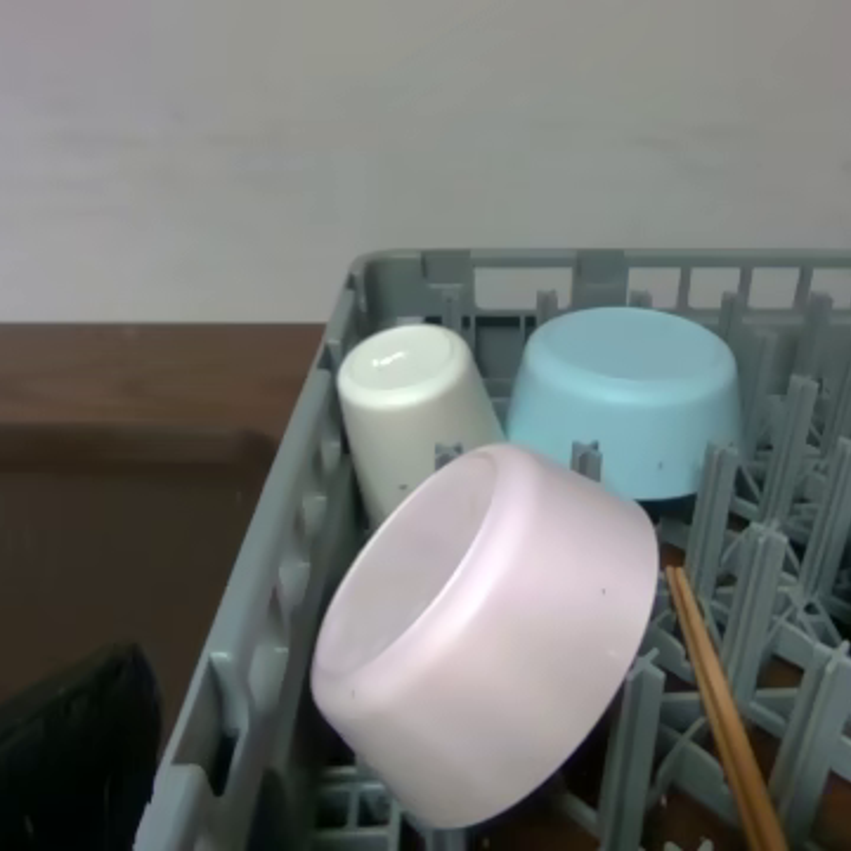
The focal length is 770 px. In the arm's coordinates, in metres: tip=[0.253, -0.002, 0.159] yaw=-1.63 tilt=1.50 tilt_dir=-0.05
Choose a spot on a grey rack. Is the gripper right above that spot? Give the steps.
Grey rack: pixel (258, 651)
Going straight down, the gripper lands: below the picture
Offset right in the picture ≈ -0.073 m
Offset up in the picture ≈ 0.087 m
Picture right, in the arm's axes = (cos(yaw), sin(yaw)) = (cos(-1.63), sin(-1.63)) = (-0.059, -0.998)
Picture up, in the arm's axes = (-sin(yaw), cos(yaw)) = (0.998, -0.059)
Move = offset right × picture right + offset up × picture up = -0.073 × (-0.059, -0.998) + 0.087 × (0.998, -0.059) = (0.091, 0.068) m
Target = tip + move = (0.253, -0.002) + (0.091, 0.068) = (0.344, 0.066) m
Length of the move = √(0.091² + 0.068²) = 0.114 m
Lined up (within 0.02 m)? 0.114 ≥ 0.02, so no
